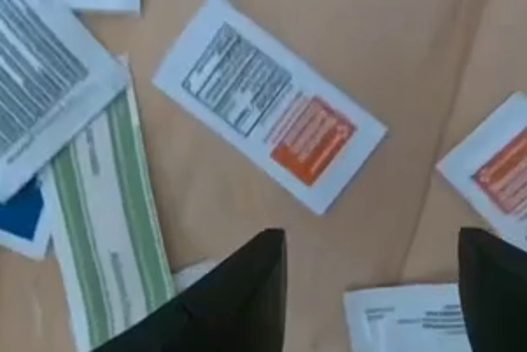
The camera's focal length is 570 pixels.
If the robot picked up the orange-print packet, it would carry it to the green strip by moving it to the left in the frame.
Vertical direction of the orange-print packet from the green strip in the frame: up
